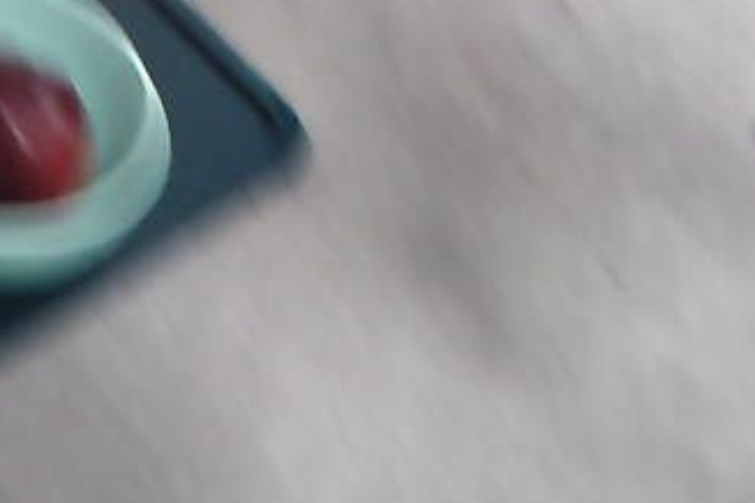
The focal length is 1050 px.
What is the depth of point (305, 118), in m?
0.492
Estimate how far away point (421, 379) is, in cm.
43.6
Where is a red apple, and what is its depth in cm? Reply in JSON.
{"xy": [3, 130], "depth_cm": 34.7}
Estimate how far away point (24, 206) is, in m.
0.361
